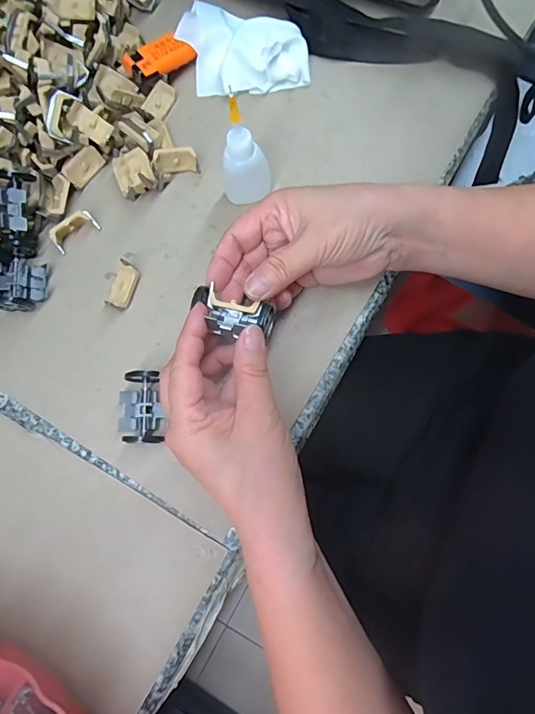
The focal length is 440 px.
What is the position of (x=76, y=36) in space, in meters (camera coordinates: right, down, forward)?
(-0.150, -0.252, 0.344)

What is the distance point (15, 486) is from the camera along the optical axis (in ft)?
0.989

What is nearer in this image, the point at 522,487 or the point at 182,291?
the point at 522,487

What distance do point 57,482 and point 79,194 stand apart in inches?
8.61

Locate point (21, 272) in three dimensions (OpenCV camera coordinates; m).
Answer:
(-0.184, -0.063, 0.326)

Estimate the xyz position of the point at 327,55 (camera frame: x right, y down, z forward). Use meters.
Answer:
(0.049, -0.245, 0.356)

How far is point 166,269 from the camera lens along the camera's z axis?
0.333 meters

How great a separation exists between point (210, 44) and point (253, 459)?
0.335m

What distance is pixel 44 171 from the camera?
33.6cm

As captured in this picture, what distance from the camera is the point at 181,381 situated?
0.786 ft

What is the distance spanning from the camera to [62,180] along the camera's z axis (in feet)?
1.093

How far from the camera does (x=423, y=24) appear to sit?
342 millimetres

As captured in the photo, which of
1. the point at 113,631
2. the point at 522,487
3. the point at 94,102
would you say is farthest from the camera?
the point at 94,102

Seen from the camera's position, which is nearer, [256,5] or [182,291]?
[182,291]

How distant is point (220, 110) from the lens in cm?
35.7

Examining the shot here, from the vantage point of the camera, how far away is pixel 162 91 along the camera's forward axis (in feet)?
1.151

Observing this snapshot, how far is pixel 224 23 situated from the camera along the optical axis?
0.356 metres

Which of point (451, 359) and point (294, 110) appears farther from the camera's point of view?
point (451, 359)

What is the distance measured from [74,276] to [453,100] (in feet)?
1.077

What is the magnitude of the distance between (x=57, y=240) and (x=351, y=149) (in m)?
0.239

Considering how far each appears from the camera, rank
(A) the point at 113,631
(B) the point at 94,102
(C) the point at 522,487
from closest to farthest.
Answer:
(C) the point at 522,487 < (A) the point at 113,631 < (B) the point at 94,102

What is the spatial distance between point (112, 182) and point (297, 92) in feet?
0.545

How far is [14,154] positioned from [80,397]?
0.190 meters
